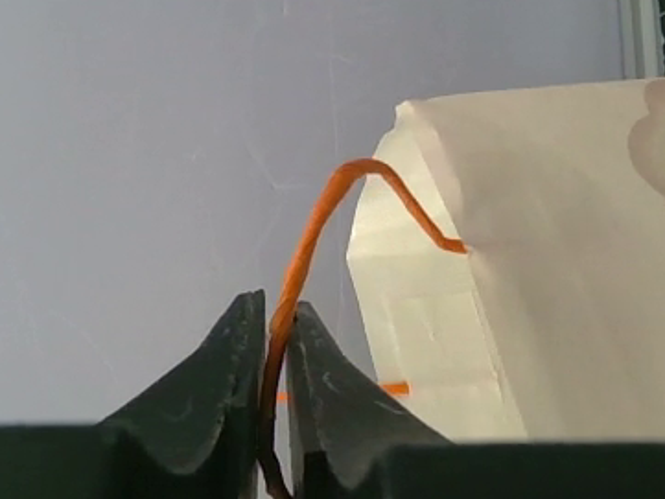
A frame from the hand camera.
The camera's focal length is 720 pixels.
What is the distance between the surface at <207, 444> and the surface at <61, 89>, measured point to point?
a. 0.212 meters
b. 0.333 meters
b

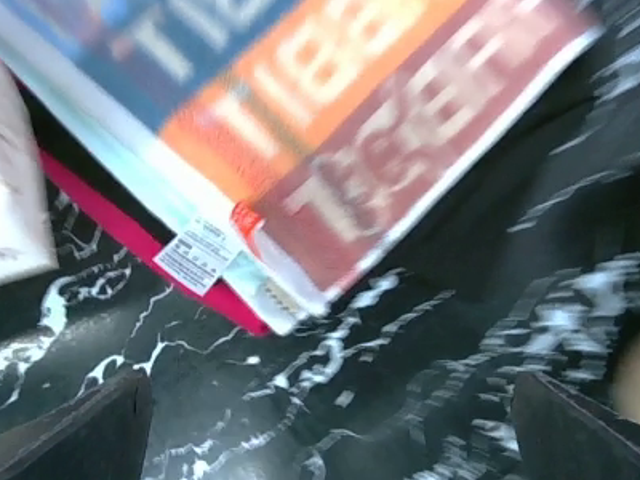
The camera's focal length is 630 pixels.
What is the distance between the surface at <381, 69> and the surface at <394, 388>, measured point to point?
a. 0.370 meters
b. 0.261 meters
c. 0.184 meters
c

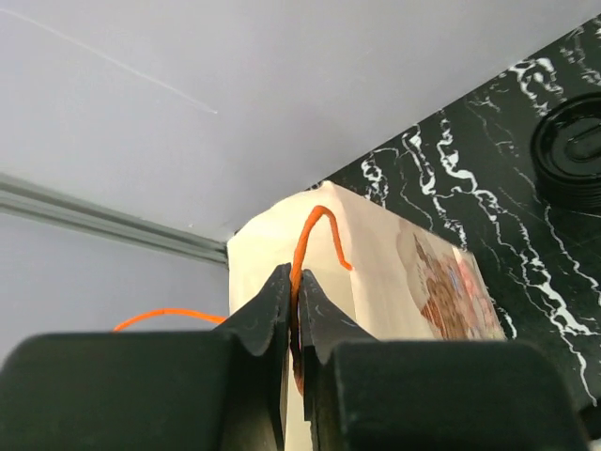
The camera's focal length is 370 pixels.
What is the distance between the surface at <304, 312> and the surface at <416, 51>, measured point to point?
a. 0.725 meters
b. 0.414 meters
b

